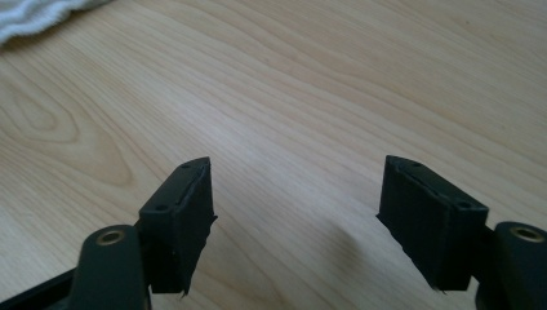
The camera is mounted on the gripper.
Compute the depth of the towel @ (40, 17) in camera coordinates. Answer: 17.2 cm
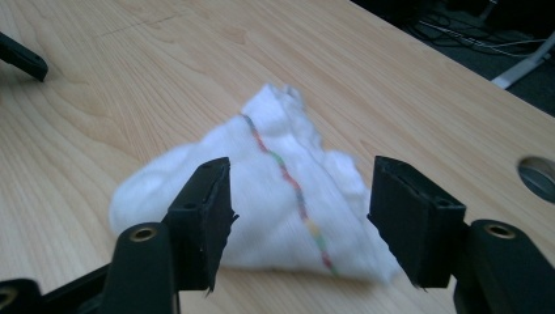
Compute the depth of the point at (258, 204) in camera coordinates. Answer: 16.8 cm
